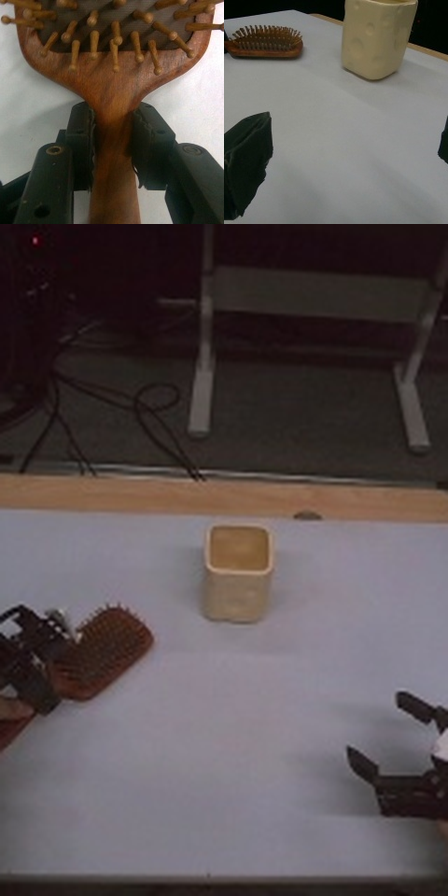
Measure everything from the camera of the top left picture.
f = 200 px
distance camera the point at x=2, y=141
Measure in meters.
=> It's roughly 0.104m from the lens.
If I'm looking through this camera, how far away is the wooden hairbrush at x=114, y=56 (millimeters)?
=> Around 71mm.
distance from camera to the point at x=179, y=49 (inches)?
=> 3.1in from the camera.
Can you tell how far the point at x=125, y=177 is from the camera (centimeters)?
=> 8.8cm from the camera.
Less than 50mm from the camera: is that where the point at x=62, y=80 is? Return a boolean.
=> false
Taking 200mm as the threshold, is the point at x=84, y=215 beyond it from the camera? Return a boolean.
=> false
